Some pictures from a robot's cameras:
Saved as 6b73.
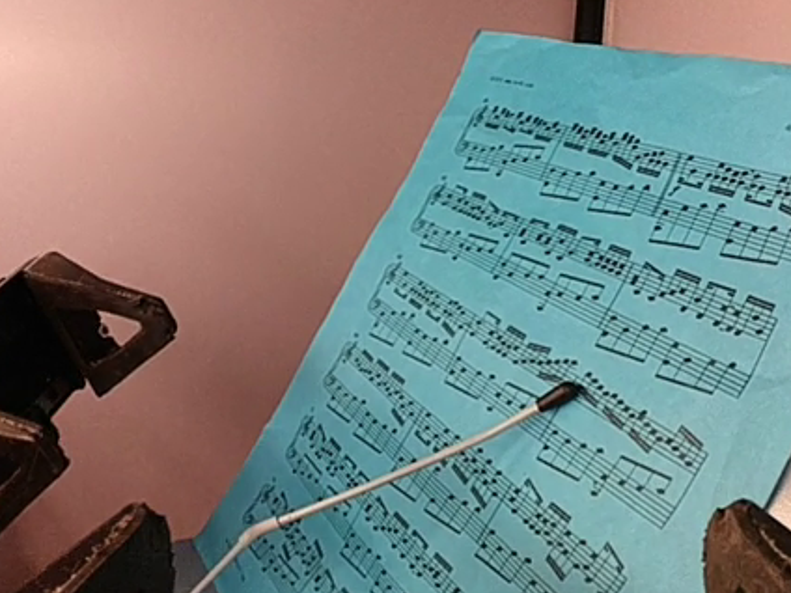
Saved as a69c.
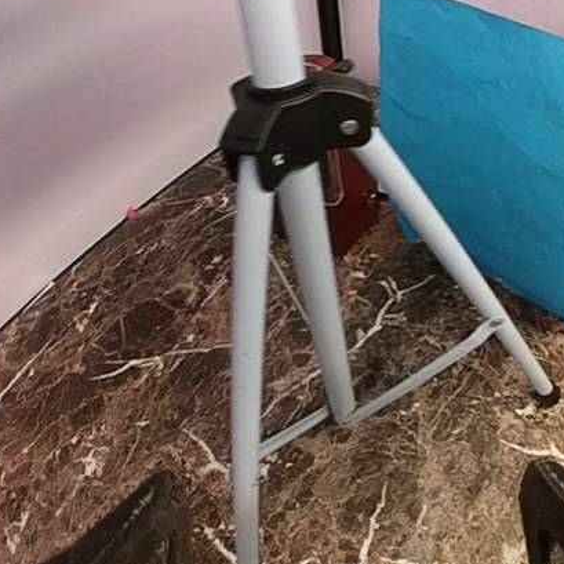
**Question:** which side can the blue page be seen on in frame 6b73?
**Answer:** right

